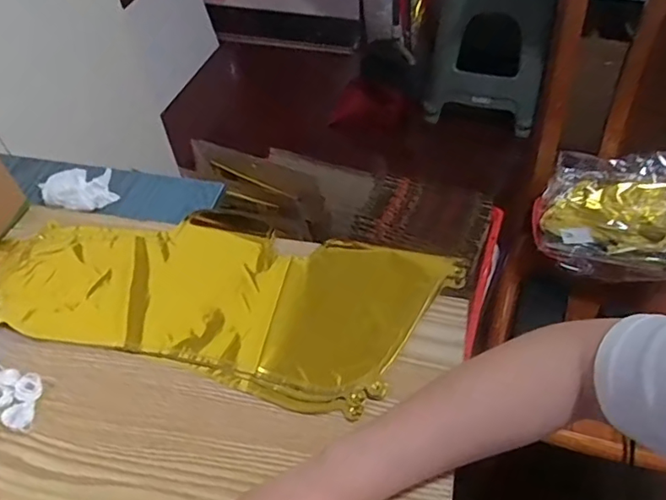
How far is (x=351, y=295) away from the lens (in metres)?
0.498

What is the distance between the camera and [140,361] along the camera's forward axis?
1.572ft

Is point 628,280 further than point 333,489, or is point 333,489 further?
point 628,280

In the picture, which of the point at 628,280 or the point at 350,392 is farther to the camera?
the point at 628,280

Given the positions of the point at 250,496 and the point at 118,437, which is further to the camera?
the point at 118,437

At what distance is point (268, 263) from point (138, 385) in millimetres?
157

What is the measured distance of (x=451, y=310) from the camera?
49.9cm

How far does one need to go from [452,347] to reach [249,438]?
0.182 meters

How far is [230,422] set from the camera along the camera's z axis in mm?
439

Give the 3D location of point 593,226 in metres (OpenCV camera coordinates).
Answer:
(0.433, -0.039, 0.910)

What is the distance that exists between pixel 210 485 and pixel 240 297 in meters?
0.161

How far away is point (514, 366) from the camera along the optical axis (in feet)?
1.291

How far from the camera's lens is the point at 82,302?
51.6cm

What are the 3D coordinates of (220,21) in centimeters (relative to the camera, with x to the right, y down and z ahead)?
(-53.4, -108.8, 268.3)

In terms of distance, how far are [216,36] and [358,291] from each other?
2221mm

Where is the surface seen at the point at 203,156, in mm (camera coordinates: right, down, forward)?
(-181, -131, 794)

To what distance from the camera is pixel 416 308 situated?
0.502m

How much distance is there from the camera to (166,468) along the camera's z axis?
422 millimetres

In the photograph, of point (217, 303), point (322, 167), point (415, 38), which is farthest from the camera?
point (415, 38)

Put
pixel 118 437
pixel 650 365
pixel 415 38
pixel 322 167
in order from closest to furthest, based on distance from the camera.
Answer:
pixel 650 365
pixel 118 437
pixel 322 167
pixel 415 38

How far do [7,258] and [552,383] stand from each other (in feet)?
1.621

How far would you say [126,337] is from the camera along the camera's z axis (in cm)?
48.8

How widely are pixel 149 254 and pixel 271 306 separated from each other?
14.2 centimetres
